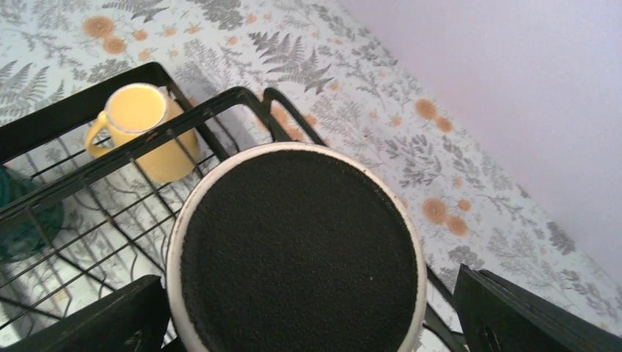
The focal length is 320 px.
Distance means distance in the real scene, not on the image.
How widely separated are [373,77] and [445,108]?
13.7cm

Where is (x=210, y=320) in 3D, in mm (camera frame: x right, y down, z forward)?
(-25, 35, 77)

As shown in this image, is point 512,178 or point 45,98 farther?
point 512,178

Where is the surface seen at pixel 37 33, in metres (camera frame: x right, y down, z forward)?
(-0.385, -0.204, 0.438)

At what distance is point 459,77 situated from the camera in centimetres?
49.7

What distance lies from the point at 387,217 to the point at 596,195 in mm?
511

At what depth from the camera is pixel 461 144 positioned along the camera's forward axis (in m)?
0.53

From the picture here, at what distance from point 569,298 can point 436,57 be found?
422 mm

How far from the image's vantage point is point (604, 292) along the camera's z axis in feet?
1.59

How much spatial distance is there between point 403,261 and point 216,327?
5.5cm

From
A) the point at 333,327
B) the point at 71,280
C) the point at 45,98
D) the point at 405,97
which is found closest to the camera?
the point at 333,327

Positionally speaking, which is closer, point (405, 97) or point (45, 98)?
point (45, 98)

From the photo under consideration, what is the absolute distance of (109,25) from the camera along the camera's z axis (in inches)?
18.36

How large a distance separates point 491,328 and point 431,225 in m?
0.40

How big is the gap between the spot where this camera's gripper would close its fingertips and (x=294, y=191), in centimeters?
3.1

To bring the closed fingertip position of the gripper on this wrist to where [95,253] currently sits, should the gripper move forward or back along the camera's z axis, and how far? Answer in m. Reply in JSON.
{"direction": "forward", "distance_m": 0.262}

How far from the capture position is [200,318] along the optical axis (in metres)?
0.08

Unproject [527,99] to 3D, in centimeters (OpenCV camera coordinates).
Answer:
(30.2, -11.1, 43.7)

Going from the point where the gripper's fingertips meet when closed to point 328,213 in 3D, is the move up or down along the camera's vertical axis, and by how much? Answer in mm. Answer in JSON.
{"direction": "up", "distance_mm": 23}

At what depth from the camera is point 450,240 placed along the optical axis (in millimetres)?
462

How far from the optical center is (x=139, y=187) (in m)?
0.39

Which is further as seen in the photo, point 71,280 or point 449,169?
point 449,169

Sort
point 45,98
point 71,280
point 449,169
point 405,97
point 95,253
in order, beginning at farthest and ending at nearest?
point 405,97 > point 449,169 > point 45,98 > point 95,253 > point 71,280

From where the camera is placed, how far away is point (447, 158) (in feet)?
1.68

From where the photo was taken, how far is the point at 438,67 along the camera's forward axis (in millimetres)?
515

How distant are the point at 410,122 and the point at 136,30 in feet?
1.49

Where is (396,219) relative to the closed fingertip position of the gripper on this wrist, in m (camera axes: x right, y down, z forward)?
(0.025, -0.021, 0.005)
